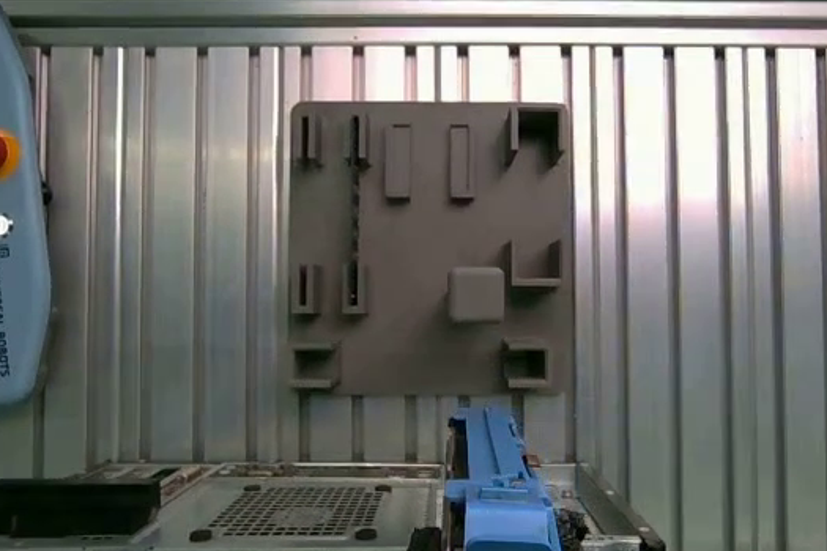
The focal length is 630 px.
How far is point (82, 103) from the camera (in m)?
0.465
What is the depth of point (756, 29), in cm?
47.7
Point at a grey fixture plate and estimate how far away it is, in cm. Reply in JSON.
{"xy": [430, 213], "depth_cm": 45.6}
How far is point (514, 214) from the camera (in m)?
0.459
